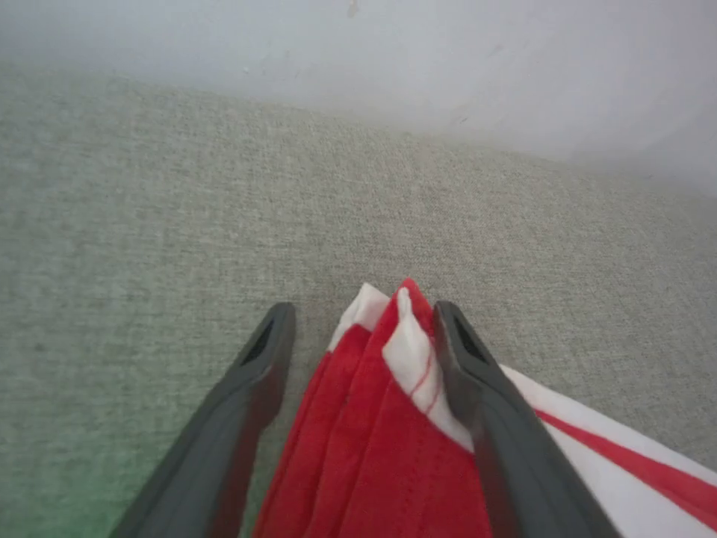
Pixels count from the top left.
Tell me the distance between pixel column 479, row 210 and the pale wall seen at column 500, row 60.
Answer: Approx. 14.0 cm
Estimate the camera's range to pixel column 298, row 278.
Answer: Approx. 12.4 cm
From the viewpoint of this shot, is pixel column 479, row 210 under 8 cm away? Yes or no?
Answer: No
